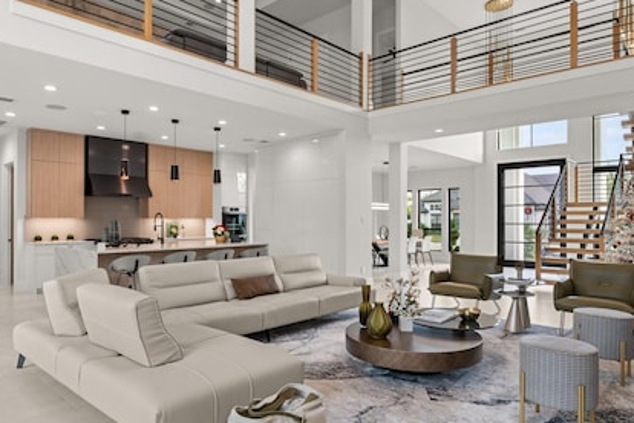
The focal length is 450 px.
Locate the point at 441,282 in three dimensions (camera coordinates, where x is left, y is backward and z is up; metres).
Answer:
(-1.72, -6.36, -1.00)

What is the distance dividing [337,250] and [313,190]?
4.36 feet

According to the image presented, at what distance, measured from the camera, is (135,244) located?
7.73 m

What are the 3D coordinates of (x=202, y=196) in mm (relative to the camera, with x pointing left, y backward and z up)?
(2829, -11019, 350)

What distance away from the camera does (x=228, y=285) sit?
5.04 meters

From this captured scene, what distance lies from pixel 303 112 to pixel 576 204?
6642 millimetres

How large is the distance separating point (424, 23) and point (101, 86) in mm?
7326

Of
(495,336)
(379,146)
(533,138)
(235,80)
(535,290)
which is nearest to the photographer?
(495,336)

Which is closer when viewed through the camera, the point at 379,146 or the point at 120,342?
the point at 120,342

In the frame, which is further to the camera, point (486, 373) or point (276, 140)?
point (276, 140)

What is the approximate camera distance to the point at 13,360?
3989 millimetres

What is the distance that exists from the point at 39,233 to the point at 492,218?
1102 cm

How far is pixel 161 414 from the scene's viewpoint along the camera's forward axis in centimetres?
219

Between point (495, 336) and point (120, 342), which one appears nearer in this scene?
point (120, 342)

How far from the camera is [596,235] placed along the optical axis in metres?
9.50

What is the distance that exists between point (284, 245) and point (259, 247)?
0.59 m

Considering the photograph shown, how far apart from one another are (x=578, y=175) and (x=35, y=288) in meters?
12.1

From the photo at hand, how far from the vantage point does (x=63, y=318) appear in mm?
3326

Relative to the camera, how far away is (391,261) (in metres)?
9.18

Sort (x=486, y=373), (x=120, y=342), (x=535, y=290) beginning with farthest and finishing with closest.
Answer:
(x=535, y=290), (x=486, y=373), (x=120, y=342)

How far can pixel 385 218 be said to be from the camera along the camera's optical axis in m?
15.8

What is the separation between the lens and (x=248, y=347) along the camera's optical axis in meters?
3.10

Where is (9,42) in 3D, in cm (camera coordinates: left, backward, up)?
(295, -424, 162)
